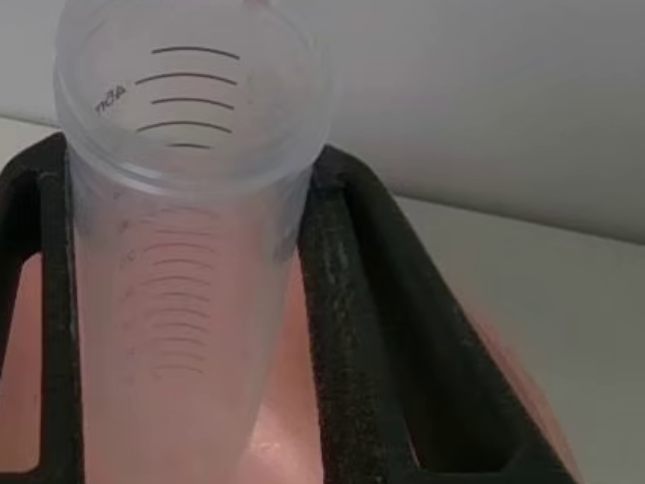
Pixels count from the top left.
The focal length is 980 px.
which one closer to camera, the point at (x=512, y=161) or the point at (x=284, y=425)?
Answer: the point at (x=284, y=425)
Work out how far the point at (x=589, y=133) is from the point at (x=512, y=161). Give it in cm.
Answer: 2.3 cm
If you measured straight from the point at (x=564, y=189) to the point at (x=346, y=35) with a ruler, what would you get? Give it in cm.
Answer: 8.6 cm
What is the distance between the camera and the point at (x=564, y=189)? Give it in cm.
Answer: 30.7 cm
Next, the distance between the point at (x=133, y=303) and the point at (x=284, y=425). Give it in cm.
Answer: 12.2 cm
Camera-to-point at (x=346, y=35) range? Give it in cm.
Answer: 26.3 cm
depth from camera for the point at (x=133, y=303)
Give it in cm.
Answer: 12.4 cm
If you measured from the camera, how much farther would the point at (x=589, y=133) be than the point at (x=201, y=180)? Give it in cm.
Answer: 17.8 cm
